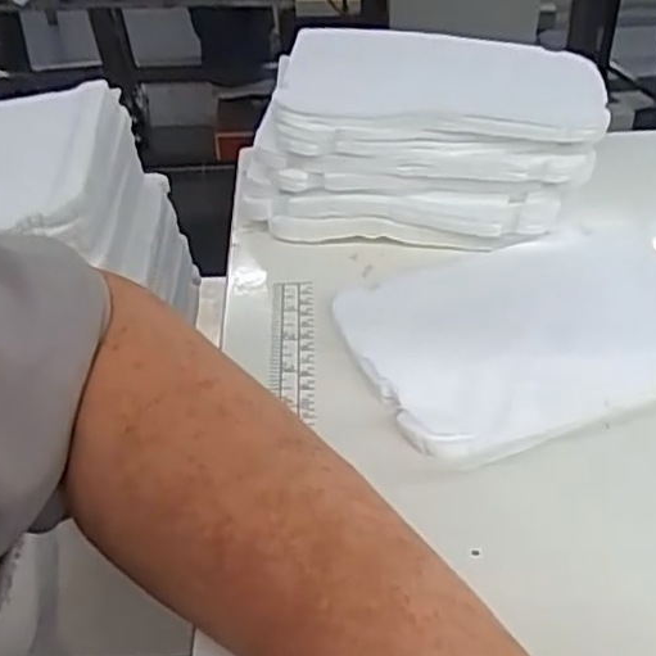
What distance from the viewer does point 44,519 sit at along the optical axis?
0.334m

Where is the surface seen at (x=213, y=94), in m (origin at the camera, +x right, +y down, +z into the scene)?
(-0.279, -0.573, 2.041)

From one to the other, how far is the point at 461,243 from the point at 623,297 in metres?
0.104

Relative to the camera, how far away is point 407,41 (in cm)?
53.0

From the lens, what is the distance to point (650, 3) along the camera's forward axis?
8.309ft

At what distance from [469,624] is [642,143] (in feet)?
1.568

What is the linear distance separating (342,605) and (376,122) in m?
0.291

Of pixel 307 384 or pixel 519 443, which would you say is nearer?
pixel 519 443

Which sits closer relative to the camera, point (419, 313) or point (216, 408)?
point (216, 408)

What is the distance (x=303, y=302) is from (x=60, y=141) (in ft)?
1.043

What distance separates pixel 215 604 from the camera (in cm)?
27.3

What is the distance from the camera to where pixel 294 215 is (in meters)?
0.498

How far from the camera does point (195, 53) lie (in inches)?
76.85

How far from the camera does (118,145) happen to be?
2.168ft

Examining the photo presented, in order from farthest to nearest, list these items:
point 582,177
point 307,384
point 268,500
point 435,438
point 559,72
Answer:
point 559,72, point 582,177, point 307,384, point 435,438, point 268,500

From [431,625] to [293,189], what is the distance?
0.302 meters

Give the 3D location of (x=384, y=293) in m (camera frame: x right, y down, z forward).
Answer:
(0.032, -0.019, 0.455)

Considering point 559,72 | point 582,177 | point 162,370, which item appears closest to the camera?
point 162,370

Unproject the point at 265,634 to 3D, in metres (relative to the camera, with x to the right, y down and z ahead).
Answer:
(-0.020, 0.099, 0.261)

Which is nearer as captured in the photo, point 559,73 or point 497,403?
point 497,403

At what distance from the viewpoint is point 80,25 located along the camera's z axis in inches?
85.79

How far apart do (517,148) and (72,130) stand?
1.212 feet

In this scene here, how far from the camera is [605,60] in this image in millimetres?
2530
